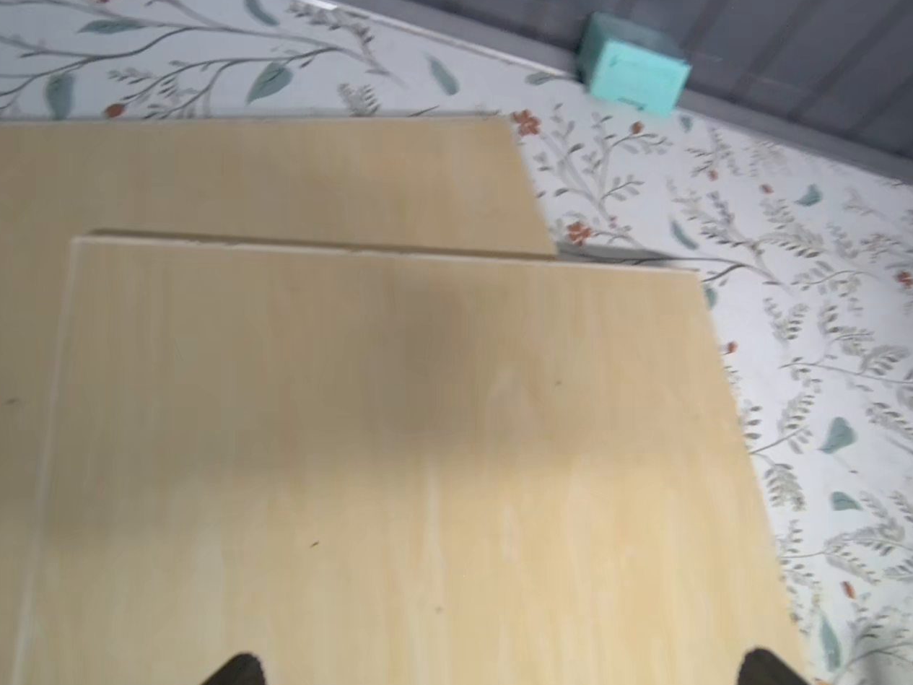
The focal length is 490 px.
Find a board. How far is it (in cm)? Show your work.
Location: (404, 475)
Edges: (41, 534), (778, 571)
Size in pixels = √((778 - 41)² + (571 - 534)²) = 738 px
True size ≈ 30.1 cm
Depth = focal length · true size / size in pixels = 490 · 30.1 / 738 = 20.0 cm
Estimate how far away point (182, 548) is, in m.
0.173
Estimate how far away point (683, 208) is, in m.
0.323
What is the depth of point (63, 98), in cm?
24.1
